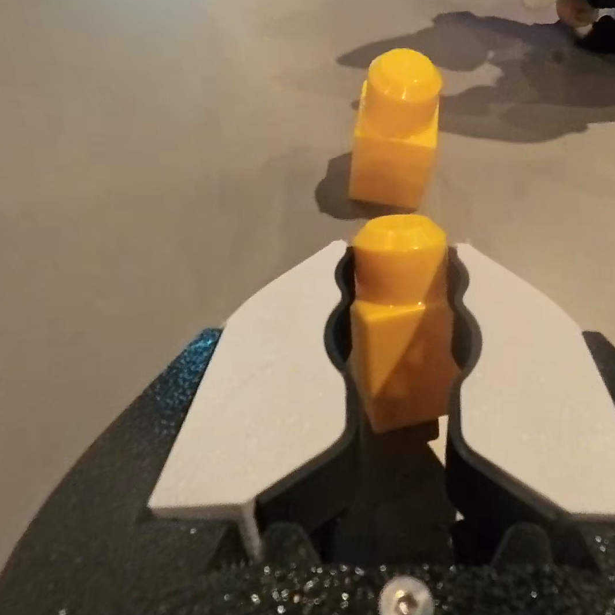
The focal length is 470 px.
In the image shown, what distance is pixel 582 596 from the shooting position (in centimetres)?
4.7

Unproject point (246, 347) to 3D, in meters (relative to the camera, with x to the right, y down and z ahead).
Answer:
(-0.010, 0.007, 0.094)

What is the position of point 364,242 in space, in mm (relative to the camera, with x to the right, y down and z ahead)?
(17, -18, 124)

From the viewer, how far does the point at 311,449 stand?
7.3 cm

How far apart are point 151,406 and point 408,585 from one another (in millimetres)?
51

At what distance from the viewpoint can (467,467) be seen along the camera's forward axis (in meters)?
0.068

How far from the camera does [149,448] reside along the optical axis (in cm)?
7.8

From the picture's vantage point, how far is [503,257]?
0.605 feet

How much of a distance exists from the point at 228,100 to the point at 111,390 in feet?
0.468

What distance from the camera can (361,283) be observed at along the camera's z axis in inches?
5.08

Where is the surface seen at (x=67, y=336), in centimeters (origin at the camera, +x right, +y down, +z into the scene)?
(-7.7, 0.9, 17.8)

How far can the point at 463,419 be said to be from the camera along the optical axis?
2.87 inches

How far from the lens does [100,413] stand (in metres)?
0.165

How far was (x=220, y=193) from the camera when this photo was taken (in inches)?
8.05
